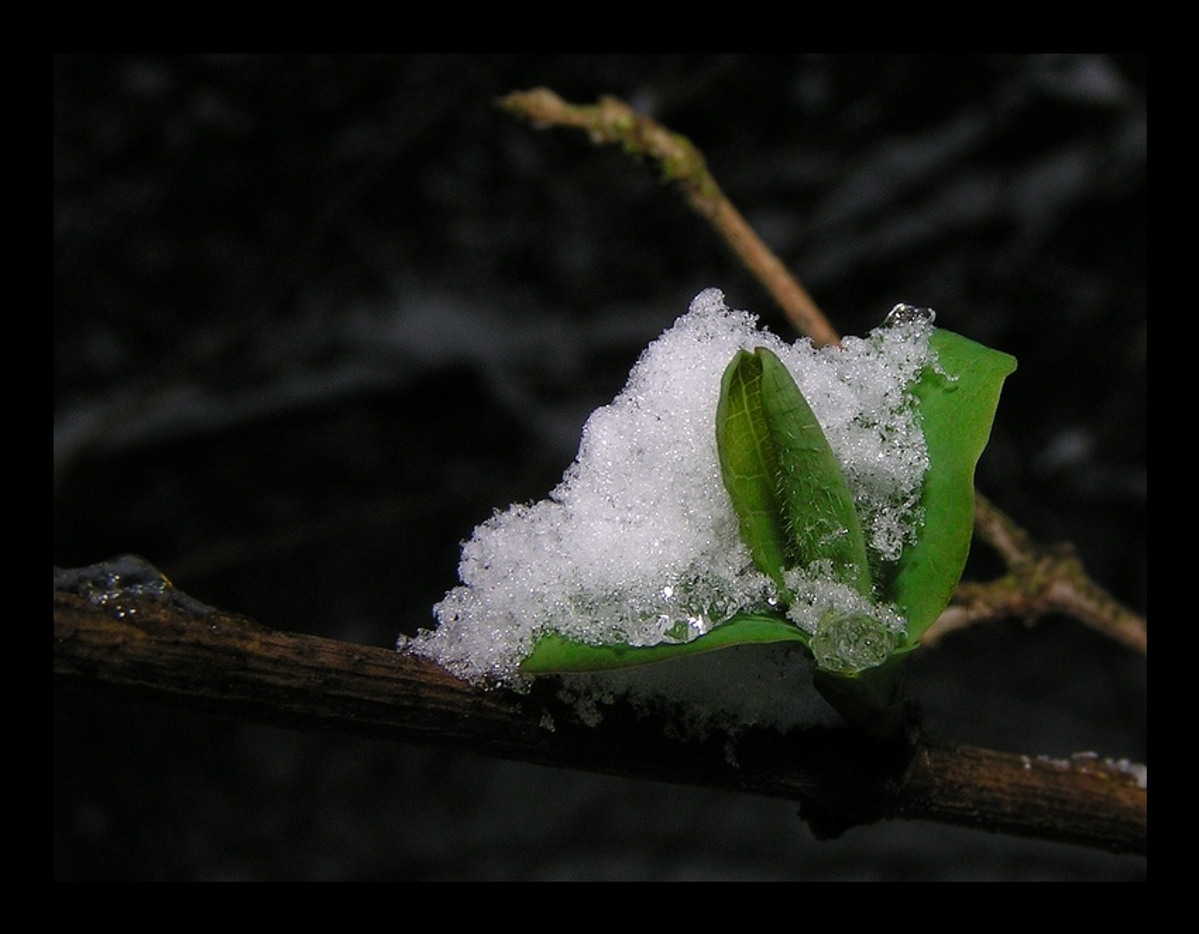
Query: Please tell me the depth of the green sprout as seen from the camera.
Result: 86 mm.
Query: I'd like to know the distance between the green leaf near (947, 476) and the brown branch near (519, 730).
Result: 27 mm.
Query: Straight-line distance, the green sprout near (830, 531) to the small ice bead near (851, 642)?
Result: 6 mm.
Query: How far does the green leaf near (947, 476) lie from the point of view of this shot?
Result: 90 mm.
